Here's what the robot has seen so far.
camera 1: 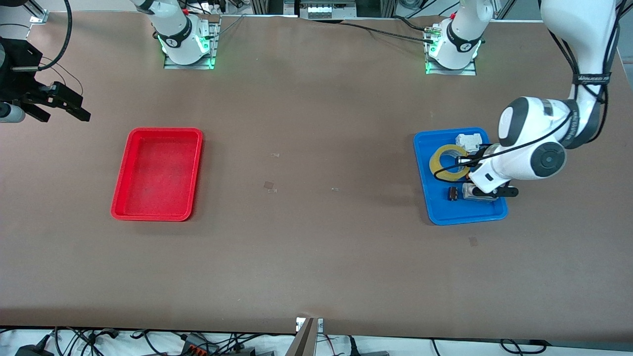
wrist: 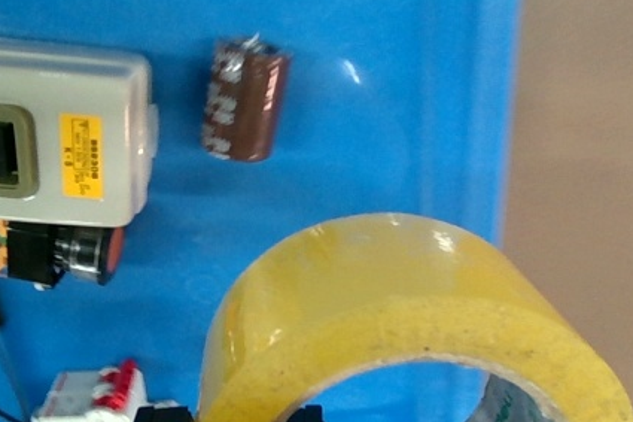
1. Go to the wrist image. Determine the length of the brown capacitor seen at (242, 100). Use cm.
4.8 centimeters.
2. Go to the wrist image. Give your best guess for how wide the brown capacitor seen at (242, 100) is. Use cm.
2.8 centimeters.
